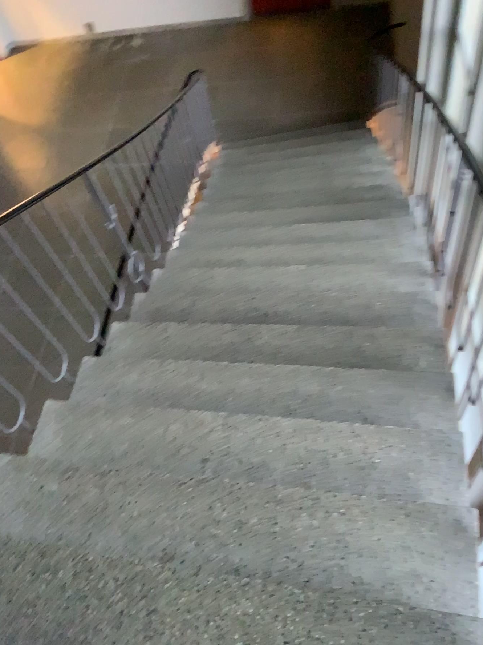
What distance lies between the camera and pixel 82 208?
2593 mm

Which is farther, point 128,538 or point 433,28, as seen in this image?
point 433,28

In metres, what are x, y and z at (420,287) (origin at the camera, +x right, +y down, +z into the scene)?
(0.93, -0.18, 3.02)

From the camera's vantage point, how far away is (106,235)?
2.84m

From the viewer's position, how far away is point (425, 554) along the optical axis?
1676 millimetres

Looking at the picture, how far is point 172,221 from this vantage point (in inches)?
151

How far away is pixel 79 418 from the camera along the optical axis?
2296 millimetres

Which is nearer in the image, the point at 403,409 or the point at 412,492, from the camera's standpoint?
the point at 412,492

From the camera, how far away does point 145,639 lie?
59.8 inches

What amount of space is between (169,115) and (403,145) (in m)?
2.02

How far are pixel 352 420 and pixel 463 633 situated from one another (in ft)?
2.91

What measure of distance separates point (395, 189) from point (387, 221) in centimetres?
72

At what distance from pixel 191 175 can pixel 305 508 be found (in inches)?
124

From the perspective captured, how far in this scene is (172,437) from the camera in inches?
85.7

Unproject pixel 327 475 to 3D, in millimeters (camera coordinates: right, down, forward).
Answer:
(288, 511, 1935)

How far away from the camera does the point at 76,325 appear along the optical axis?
2542mm

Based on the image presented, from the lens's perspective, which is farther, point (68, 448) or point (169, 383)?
point (169, 383)

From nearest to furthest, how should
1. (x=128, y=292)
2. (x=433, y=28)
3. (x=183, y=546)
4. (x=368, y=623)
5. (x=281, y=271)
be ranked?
(x=368, y=623), (x=183, y=546), (x=128, y=292), (x=281, y=271), (x=433, y=28)

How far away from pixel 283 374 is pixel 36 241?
1131mm

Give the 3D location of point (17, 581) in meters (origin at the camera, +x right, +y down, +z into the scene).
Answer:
(-0.64, 0.74, 1.66)

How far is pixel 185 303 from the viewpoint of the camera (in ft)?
10.3

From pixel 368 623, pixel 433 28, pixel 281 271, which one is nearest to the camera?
pixel 368 623

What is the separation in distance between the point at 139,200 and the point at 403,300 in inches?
61.1
